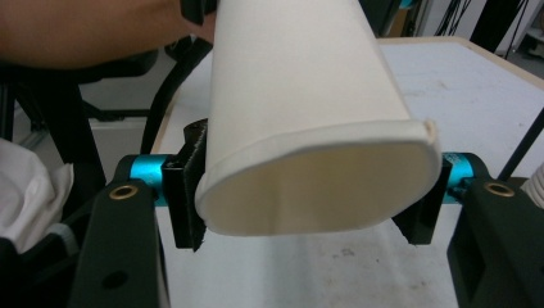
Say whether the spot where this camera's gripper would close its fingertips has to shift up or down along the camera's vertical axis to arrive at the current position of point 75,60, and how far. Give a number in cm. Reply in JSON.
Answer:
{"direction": "up", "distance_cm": 10.5}

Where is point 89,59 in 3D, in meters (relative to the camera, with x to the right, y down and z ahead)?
(-0.188, -0.098, 0.285)

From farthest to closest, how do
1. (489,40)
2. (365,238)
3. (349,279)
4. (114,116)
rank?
(114,116)
(489,40)
(365,238)
(349,279)

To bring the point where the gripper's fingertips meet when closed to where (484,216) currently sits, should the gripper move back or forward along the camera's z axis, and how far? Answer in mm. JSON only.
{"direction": "back", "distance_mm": 49}

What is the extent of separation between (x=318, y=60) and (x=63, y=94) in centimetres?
39.5

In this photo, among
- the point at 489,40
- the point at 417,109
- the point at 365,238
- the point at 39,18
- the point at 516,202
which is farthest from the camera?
the point at 489,40

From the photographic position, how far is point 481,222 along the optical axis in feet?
0.208

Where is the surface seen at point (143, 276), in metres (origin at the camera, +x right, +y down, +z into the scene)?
(-0.023, 0.022, 0.050)

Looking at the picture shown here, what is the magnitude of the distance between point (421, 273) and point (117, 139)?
1363 millimetres

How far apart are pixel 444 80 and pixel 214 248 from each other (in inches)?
16.01

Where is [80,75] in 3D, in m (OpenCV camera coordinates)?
(-0.226, -0.094, 0.328)

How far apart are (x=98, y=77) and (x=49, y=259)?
334 mm

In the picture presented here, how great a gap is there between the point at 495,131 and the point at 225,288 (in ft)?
1.085

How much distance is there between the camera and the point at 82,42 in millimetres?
267

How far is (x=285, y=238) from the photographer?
209 mm

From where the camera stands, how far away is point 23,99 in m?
1.175

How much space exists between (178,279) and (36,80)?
1.019 ft

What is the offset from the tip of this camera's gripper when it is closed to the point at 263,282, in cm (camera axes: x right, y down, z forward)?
(-1.4, 7.7, 7.2)

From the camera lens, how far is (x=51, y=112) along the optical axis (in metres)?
0.363

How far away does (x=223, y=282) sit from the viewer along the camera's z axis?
18.5 cm

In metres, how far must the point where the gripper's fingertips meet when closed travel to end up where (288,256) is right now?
0.107

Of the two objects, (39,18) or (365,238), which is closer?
(365,238)

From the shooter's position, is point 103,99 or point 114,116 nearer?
point 114,116

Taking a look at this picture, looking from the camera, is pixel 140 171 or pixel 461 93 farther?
pixel 461 93

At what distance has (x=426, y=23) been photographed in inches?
70.68

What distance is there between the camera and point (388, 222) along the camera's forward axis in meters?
0.218

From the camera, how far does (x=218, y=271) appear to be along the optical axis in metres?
0.192
